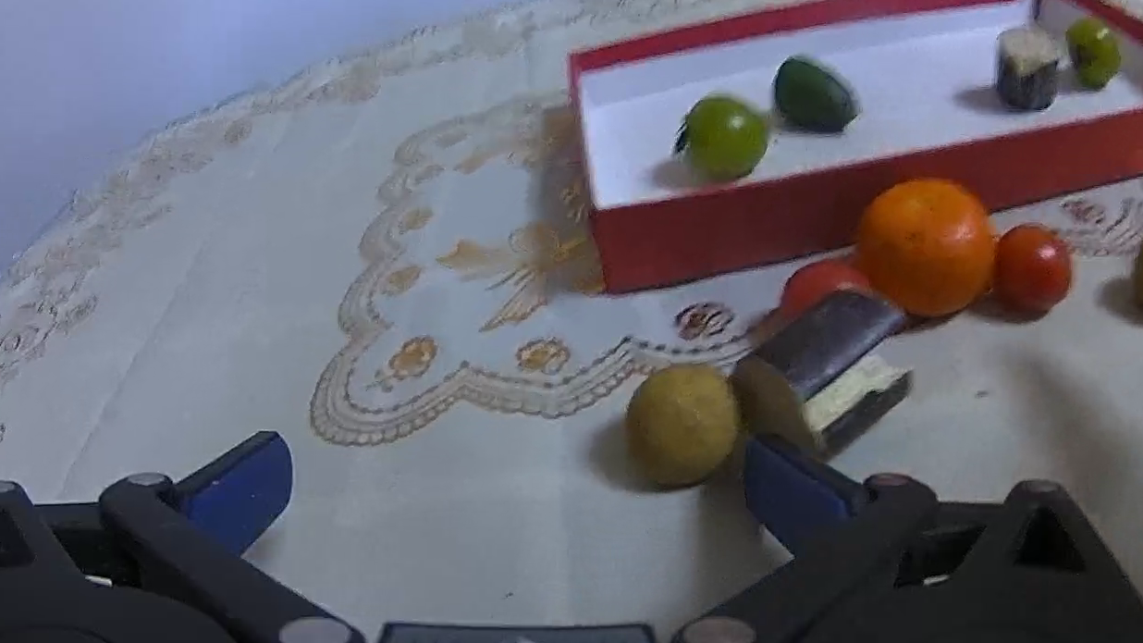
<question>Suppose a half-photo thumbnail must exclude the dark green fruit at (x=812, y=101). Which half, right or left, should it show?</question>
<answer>left</answer>
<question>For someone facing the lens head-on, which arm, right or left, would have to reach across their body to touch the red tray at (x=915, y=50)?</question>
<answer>right</answer>
